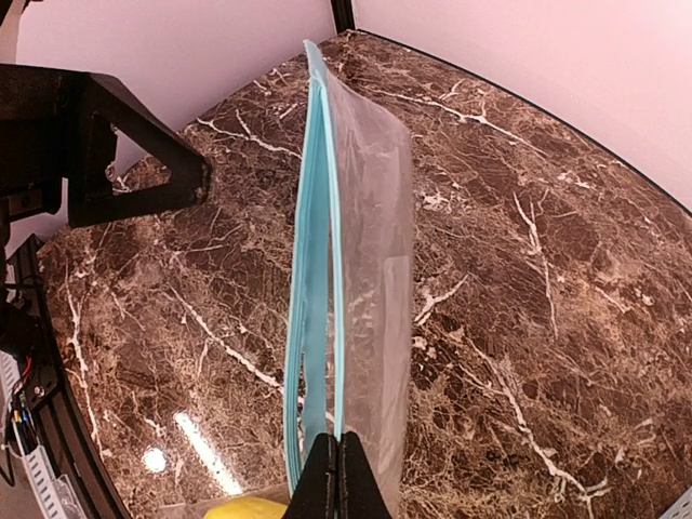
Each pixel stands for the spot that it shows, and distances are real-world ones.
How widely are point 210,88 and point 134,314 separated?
0.415 m

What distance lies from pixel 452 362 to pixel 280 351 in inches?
6.15

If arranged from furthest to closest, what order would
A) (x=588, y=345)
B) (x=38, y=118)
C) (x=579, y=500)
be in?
(x=588, y=345), (x=579, y=500), (x=38, y=118)

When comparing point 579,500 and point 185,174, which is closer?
point 185,174

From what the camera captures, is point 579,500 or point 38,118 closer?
point 38,118

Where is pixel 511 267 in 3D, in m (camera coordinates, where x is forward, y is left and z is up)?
(0.340, -0.175, -0.007)

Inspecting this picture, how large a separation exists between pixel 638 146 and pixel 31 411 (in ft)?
2.828

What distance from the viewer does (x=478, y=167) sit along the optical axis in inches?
16.07

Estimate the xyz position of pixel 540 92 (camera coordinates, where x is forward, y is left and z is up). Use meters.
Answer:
(0.452, -0.301, 0.248)

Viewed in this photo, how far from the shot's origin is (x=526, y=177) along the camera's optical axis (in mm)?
391

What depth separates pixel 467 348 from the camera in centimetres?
30.9

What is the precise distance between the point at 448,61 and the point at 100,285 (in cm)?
63.3

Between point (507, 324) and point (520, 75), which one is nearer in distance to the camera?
point (507, 324)

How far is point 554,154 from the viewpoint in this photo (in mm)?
403

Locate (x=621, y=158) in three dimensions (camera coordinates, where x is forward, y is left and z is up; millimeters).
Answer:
(397, -397, 142)

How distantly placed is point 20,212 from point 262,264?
27.8cm

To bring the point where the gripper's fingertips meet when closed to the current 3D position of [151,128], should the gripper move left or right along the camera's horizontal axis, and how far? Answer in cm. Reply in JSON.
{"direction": "left", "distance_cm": 6.5}

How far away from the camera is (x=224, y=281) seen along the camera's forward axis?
0.384 meters

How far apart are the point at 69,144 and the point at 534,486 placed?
1.252 ft

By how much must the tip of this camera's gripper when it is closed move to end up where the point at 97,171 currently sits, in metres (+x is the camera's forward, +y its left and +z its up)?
(0.034, 0.098, 0.088)

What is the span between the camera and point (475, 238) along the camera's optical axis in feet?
1.189

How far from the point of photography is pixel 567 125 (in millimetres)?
434

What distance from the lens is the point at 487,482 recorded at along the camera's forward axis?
249mm

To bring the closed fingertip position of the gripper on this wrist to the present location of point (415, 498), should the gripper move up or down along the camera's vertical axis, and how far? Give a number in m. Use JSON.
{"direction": "down", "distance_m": 0.141}

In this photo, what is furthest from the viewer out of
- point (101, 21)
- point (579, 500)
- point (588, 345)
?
point (101, 21)

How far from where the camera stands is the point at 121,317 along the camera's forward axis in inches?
14.99

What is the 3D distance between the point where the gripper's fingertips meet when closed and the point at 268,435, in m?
0.236
